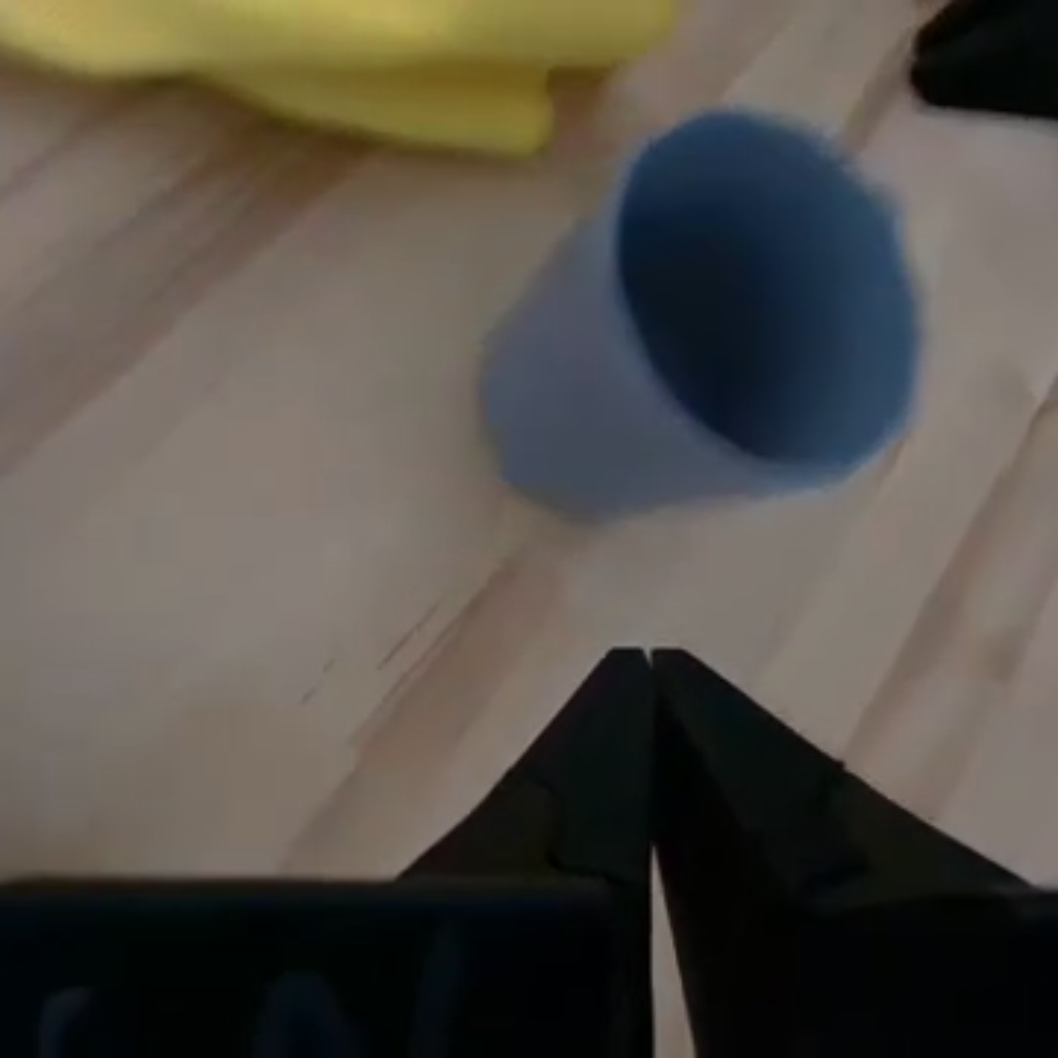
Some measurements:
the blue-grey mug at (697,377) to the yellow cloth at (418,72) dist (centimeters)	12
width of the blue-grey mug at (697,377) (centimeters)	11
